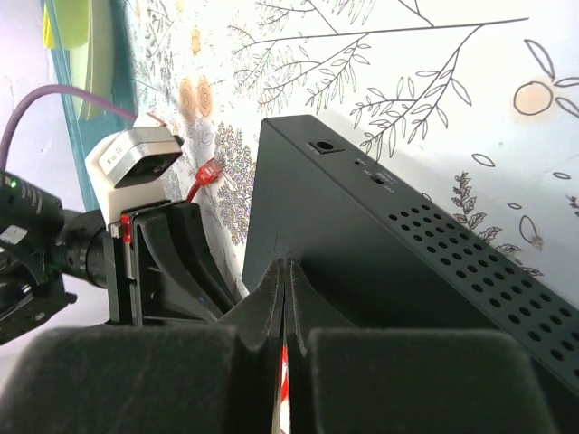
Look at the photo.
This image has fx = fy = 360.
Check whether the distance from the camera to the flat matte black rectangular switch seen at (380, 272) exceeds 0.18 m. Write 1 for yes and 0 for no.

0

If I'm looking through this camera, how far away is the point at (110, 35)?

0.428 m

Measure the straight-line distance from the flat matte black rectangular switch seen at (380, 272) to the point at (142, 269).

0.198 m

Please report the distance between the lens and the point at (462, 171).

0.105 m

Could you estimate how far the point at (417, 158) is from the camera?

0.118 m

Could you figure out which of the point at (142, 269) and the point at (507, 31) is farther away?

the point at (142, 269)

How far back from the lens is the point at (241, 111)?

0.217 m

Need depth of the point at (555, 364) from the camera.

0.074 m

